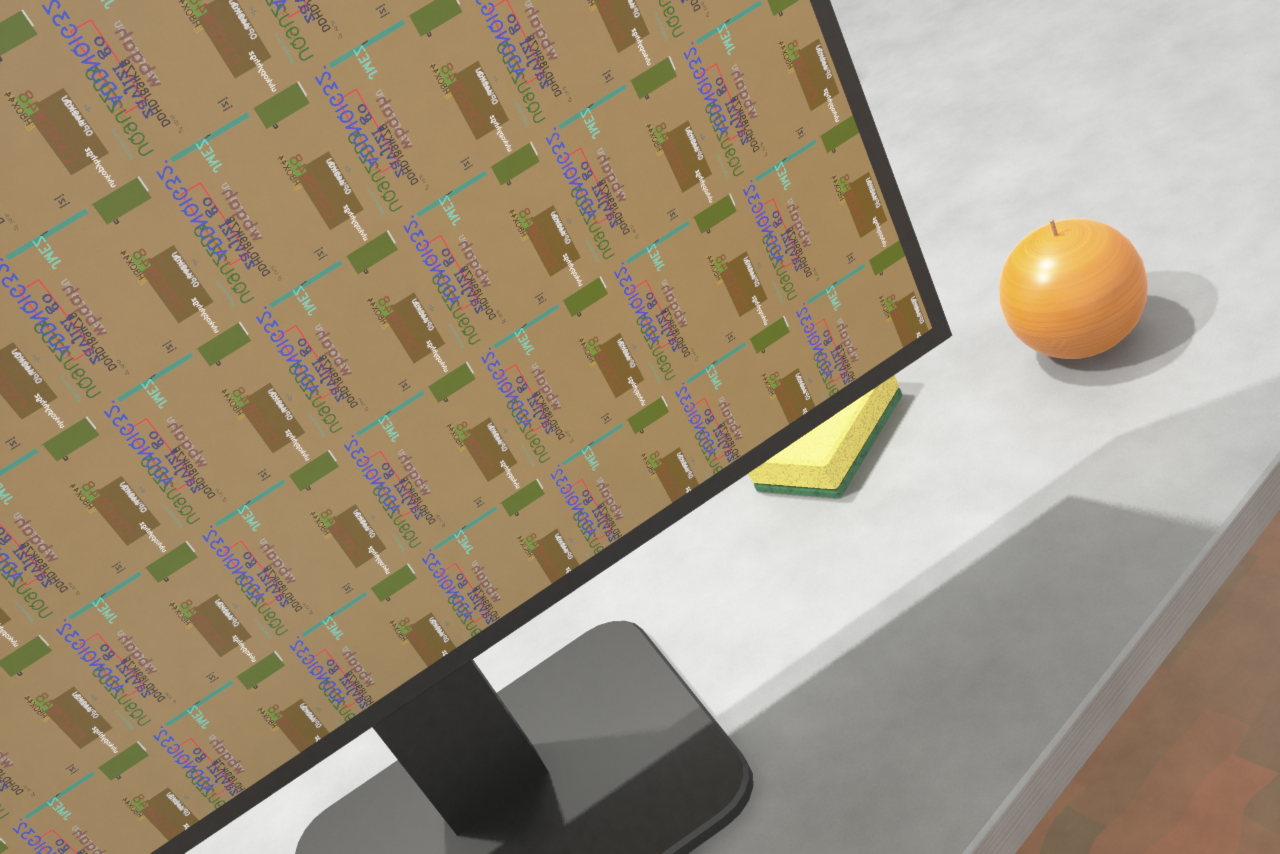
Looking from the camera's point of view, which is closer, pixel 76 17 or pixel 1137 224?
pixel 76 17

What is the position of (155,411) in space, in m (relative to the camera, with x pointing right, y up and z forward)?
(-0.190, 0.006, 0.575)

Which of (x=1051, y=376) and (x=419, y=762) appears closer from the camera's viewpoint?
(x=419, y=762)

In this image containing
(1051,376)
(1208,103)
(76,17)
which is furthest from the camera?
(1208,103)

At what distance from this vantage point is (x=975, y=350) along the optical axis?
2.888 feet

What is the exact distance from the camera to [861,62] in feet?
4.134

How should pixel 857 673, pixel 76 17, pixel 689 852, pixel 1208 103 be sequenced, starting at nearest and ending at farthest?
1. pixel 76 17
2. pixel 689 852
3. pixel 857 673
4. pixel 1208 103

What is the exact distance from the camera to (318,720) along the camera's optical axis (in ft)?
2.168

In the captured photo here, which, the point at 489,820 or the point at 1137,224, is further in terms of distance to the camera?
the point at 1137,224

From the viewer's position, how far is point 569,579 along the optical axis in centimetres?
68.7

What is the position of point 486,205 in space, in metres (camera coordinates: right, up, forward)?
(-0.063, 0.090, 0.597)

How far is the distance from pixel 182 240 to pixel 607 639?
0.346m

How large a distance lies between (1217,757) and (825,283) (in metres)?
1.177

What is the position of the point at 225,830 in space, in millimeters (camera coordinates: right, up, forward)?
(-233, -227, 824)

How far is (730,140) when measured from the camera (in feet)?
2.068

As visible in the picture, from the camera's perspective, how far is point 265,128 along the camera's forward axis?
1.803 ft

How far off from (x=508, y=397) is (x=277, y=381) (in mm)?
100

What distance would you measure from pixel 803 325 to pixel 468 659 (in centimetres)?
22.0

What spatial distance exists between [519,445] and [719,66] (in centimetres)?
18.4

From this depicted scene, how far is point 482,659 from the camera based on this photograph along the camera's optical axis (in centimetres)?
84.7

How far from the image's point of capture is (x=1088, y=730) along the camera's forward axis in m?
0.656

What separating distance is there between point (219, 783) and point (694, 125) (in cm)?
35.7

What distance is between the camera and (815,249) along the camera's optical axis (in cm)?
67.0
